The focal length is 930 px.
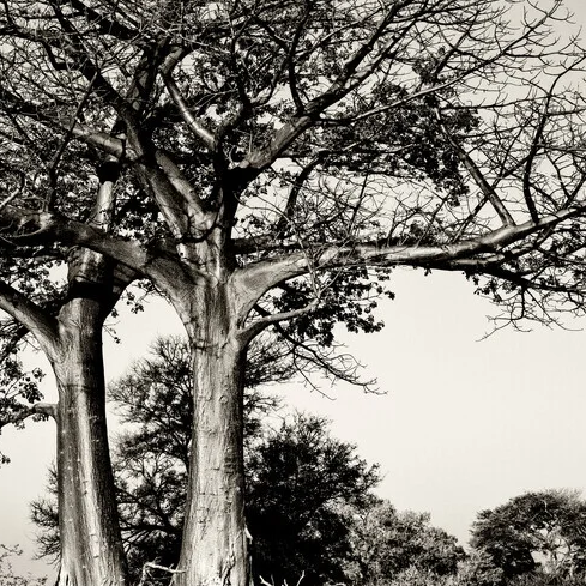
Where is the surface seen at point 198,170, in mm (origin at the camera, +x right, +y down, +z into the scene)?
(-1358, -1749, 13191)

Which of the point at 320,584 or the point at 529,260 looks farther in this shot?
the point at 320,584

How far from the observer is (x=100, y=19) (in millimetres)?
10846

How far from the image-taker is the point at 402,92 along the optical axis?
37.6 feet

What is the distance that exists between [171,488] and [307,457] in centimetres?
259

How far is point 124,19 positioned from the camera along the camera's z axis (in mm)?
11092

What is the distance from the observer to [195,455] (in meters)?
10.5

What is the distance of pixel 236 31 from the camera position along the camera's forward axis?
34.5 feet

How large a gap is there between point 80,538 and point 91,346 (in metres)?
2.36

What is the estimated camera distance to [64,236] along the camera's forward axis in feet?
34.4

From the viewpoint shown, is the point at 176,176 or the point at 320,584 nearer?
the point at 176,176

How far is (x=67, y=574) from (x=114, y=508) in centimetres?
96

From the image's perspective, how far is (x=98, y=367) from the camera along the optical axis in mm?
11582

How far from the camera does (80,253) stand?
1213cm

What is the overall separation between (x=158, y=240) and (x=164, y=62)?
7.60 feet

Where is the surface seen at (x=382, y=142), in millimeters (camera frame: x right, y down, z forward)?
(1144, -1968, 12353)

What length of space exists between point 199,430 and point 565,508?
23929 millimetres

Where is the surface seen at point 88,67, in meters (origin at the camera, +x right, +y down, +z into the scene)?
(-2.51, -2.77, 11.19)

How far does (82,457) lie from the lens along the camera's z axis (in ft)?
36.4

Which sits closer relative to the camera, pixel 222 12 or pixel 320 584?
pixel 222 12

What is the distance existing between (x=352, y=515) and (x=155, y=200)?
10.7m
